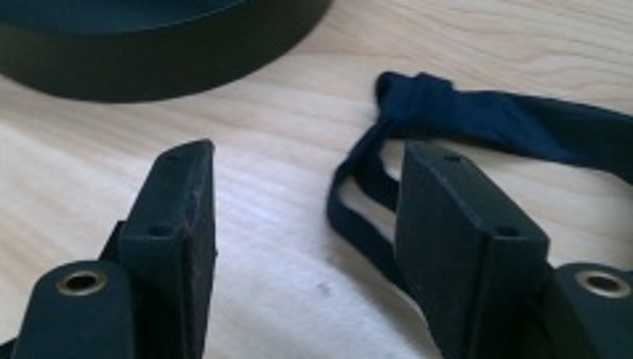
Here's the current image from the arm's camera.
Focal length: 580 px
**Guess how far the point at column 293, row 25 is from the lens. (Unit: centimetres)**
18.5 cm, roughly.

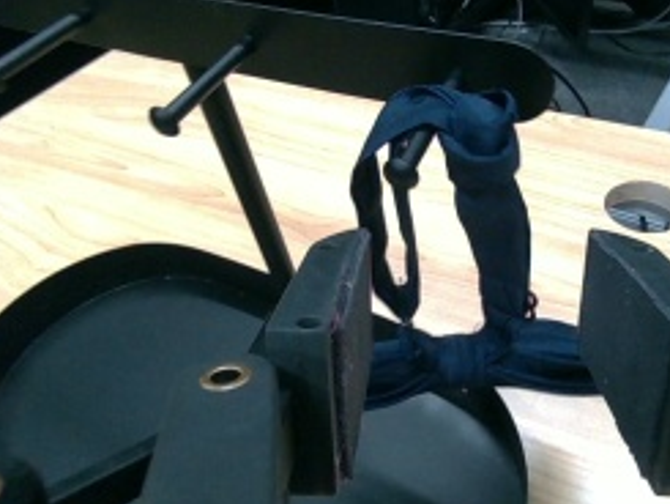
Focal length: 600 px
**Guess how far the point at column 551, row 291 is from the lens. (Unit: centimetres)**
32.0 cm, roughly.

